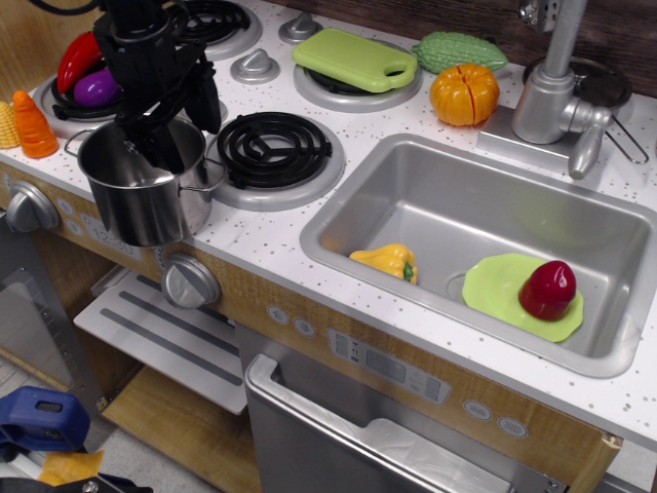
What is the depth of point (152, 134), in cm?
44.2
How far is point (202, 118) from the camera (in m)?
0.508
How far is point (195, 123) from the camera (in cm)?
51.8
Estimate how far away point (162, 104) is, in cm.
46.4
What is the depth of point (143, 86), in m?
0.447
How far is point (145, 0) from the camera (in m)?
0.397
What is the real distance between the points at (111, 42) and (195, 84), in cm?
7.3
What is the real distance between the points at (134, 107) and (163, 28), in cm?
5.8
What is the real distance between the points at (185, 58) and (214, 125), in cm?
6.1
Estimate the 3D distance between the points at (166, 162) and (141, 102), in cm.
4.9
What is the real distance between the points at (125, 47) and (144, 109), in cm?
4.2
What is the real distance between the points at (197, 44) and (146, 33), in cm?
7.3
